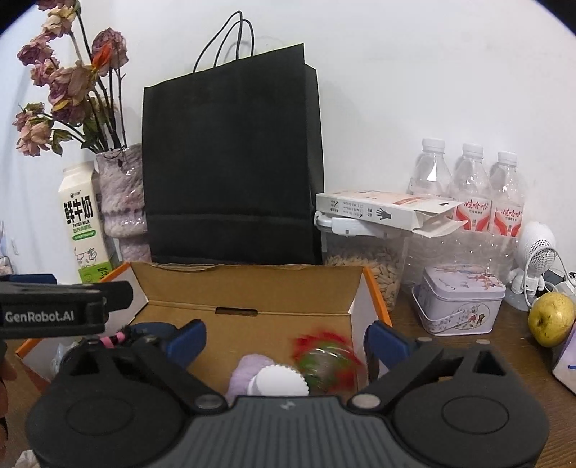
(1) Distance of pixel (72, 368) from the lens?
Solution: 57 millimeters.
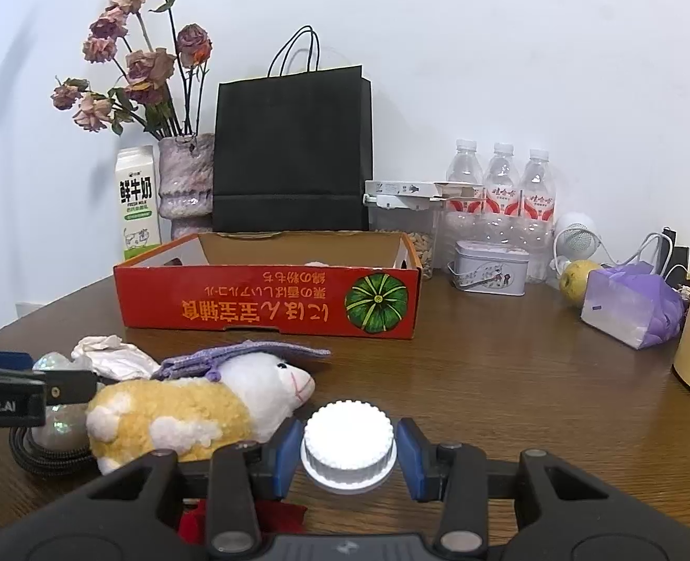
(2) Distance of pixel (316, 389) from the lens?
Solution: 283 millimeters.
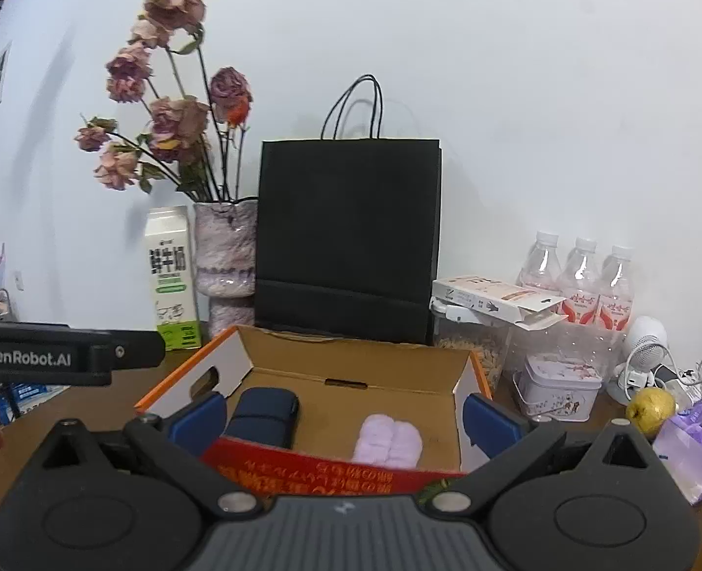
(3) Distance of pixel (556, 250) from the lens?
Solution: 480 millimeters.
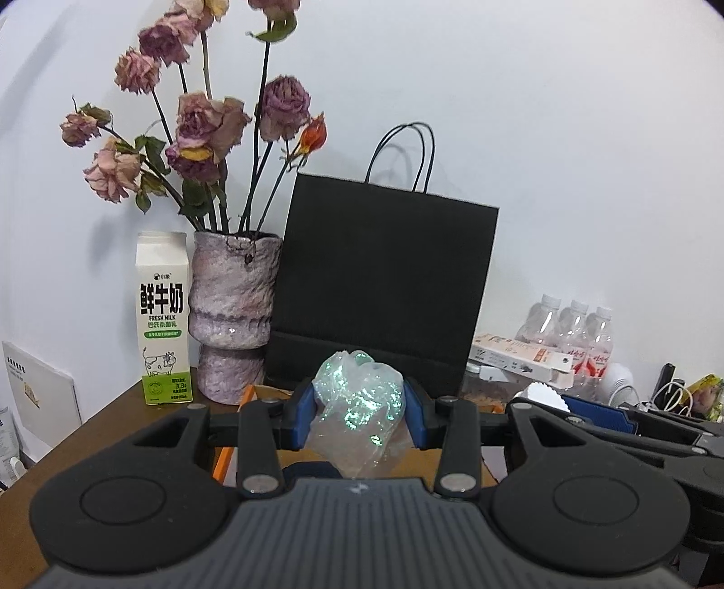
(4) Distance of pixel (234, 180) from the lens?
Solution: 490 millimeters.
